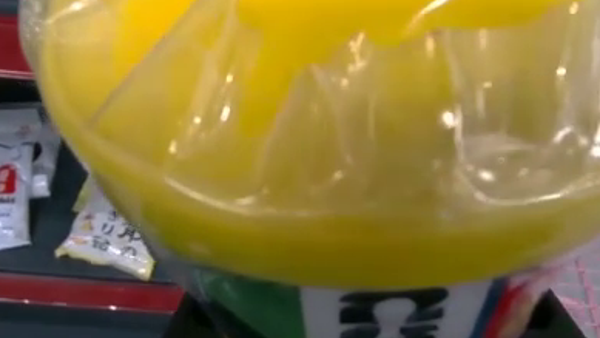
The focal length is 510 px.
Question: For the surface at <28, 315> and the surface at <0, 270>, whose distance to the camera is larger?
Options: the surface at <0, 270> | the surface at <28, 315>
Answer: the surface at <28, 315>

Question: Please verify whether the lens is less than 20 centimeters from the surface at <6, 13>.
Options: No | Yes
Answer: No

Question: If you stretched a string from the surface at <16, 170> straight to the surface at <28, 294>, how long would it be?
Options: 12.1 centimeters | 8.6 centimeters | 6.1 centimeters | 16.9 centimeters
Answer: 16.9 centimeters

Question: Say the depth of the surface at <16, 170>.
Options: 199.0 centimeters | 118.4 centimeters | 70.4 centimeters
Answer: 70.4 centimeters

Question: Is the surface at <108, 238> more than 30 centimeters from where the picture was taken?
Options: Yes | No
Answer: Yes

Question: How far back from the lens is the surface at <28, 294>?
Options: 68.3 centimeters | 33.9 centimeters | 23.8 centimeters | 48.1 centimeters
Answer: 68.3 centimeters

Question: Quick one: depth of the surface at <43, 219>?
Options: 40.8 centimeters | 23.5 centimeters | 13.5 centimeters | 71.0 centimeters
Answer: 71.0 centimeters

